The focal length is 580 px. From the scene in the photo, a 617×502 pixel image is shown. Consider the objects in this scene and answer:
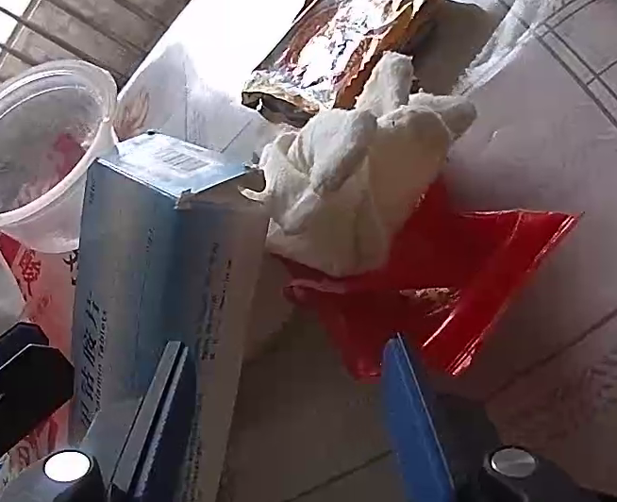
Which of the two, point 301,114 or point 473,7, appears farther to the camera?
point 301,114

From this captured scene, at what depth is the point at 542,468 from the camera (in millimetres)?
77

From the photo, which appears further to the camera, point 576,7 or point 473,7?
point 473,7

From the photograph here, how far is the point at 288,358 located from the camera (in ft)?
0.69

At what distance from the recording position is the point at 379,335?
14.8 centimetres

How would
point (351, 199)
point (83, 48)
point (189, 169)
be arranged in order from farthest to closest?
point (83, 48), point (189, 169), point (351, 199)

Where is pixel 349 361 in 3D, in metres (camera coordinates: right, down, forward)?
(0.011, 0.030, 0.157)

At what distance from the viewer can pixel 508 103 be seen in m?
0.18

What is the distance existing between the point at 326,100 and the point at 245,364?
0.371 feet

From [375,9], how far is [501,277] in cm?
16.5

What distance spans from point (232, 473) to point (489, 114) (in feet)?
0.52

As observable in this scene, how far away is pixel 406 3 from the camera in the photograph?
22.5cm

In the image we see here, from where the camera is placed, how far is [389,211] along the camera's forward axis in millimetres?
143

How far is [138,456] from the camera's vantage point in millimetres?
85

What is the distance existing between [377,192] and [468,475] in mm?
77

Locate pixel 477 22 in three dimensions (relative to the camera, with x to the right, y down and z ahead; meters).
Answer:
(0.065, -0.086, 0.202)

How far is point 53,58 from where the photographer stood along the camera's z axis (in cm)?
227.5

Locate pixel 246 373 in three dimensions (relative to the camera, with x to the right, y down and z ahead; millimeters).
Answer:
(-24, 49, 227)

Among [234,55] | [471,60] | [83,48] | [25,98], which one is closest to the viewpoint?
[471,60]

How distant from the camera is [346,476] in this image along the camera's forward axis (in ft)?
0.56

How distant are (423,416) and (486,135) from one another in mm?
116

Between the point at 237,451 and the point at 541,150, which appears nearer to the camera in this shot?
the point at 541,150

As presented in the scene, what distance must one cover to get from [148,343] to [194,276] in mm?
29
